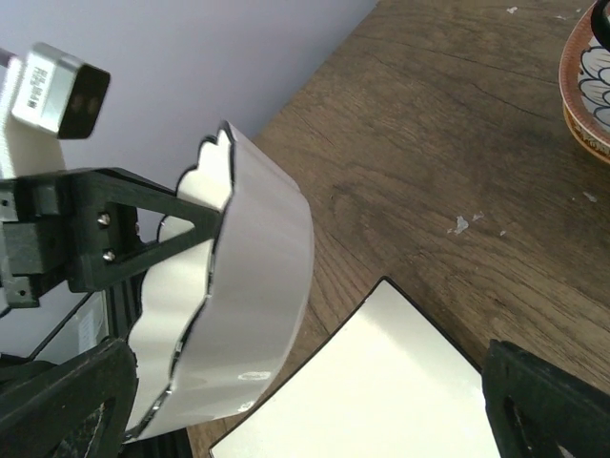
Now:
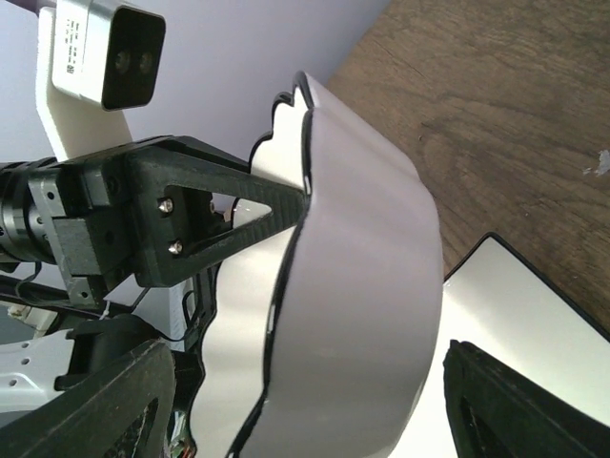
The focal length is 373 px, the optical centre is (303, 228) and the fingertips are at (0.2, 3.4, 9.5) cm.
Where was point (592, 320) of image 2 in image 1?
[454, 341]
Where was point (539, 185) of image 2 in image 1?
[419, 240]
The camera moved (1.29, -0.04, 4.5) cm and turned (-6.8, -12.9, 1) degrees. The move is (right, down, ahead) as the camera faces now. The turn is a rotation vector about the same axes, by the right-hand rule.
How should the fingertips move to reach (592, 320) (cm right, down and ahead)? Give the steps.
Same point in image 1: (454, 341)
Lens distortion: small, but the shift is too small to rely on once the turn is undone
Depth by eye ≈ 18.2 cm
Right of the camera ≈ 14.3 cm
Down from the camera ≈ 4.5 cm
From the fingertips = (right, down, depth) − fingertips = (14.3, 4.5, 18.2) − (0.2, 3.4, 9.5) = (14.1, 1.1, 8.7) cm
Between the fingers? no
